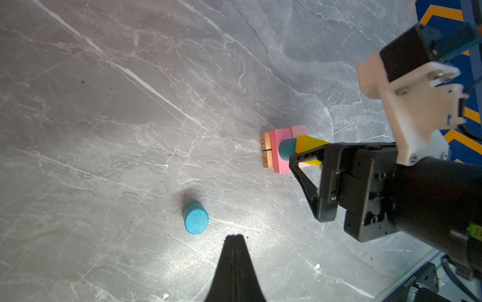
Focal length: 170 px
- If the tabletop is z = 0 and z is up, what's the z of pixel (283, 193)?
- approximately 0.0cm
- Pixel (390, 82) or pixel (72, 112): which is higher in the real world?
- pixel (390, 82)
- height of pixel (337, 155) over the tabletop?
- approximately 14.0cm
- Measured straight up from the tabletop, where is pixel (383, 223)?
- approximately 15.1cm
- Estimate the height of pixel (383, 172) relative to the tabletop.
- approximately 15.9cm
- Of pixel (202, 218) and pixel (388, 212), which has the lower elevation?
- pixel (202, 218)
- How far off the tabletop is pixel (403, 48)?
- approximately 16.6cm
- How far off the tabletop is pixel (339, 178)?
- approximately 13.6cm
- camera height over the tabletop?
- approximately 23.7cm
